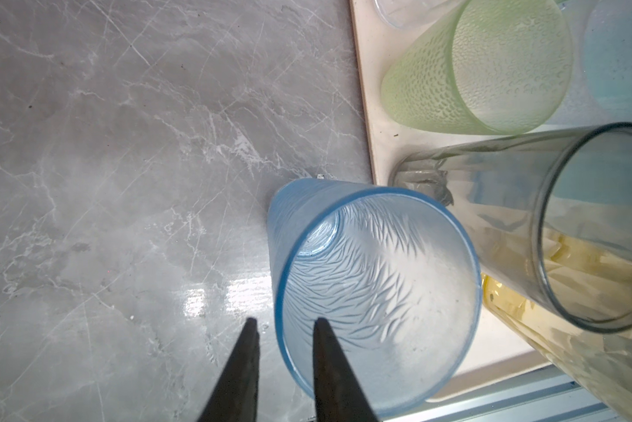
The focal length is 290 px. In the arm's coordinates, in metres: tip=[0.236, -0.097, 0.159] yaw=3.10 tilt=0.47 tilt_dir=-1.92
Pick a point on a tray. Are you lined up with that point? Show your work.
Tray: at (501, 356)
Going straight down, the gripper lands at: (281, 323)
Error right in the picture ≈ 0.234 m
Error up in the picture ≈ -0.122 m
Picture right, in the arm's axes = (cos(yaw), sin(yaw)) = (cos(3.10), sin(3.10)) = (-0.999, 0.042)
Picture up, in the arm's axes = (-sin(yaw), cos(yaw)) = (-0.042, -0.999)
Move = error right × picture right + error up × picture up = 0.234 × (-0.999, 0.042) + (-0.122) × (-0.042, -0.999) = (-0.229, 0.132) m
Goal = tip + move = (0.236, -0.097) + (-0.229, 0.132) = (0.007, 0.035) m
Length of the move = √((-0.229)² + 0.132²) = 0.264 m
Lined up (within 0.02 m)? 0.264 ≥ 0.02, so no
